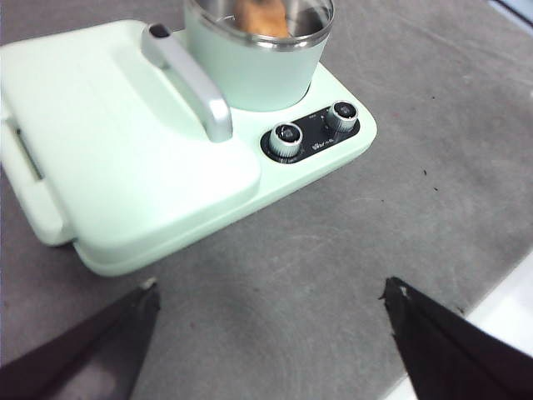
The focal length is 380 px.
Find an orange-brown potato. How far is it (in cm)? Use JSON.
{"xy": [260, 17], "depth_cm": 38.6}
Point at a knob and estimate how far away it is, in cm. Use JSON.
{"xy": [286, 137], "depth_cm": 39.1}
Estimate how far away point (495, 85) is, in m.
0.657
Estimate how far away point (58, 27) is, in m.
0.520
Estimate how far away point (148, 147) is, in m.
0.329
